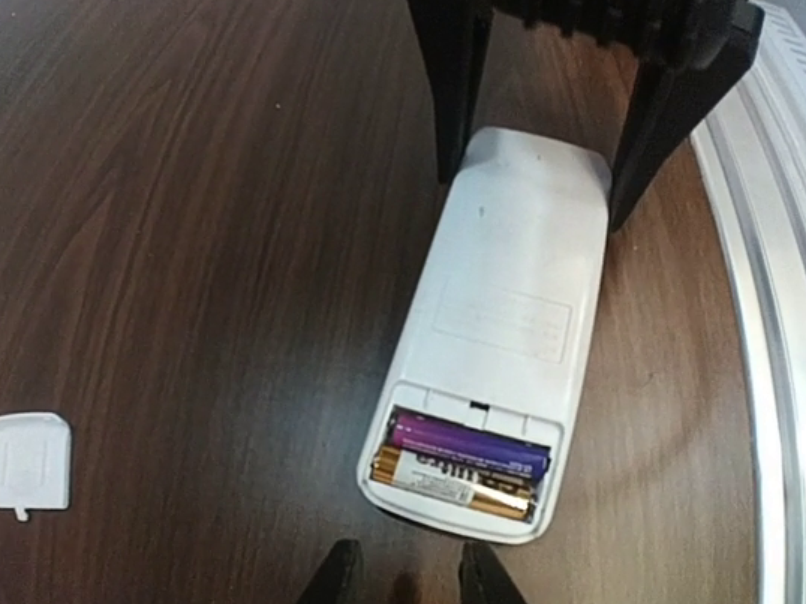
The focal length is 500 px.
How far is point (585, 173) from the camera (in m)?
0.16
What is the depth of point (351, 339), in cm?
16.7
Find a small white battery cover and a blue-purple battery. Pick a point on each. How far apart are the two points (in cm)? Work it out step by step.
Small white battery cover: at (26, 474), depth ≈ 14.7 cm
Blue-purple battery: at (421, 435), depth ≈ 13.3 cm
Offset across the image ≈ 15.2 cm
Depth offset = 14.7 - 13.3 = 1.4 cm
Total distance = √(offset across the image² + depth offset²) = √(15.2² + 1.4²) = 15.3 cm
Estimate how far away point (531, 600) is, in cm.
12.5
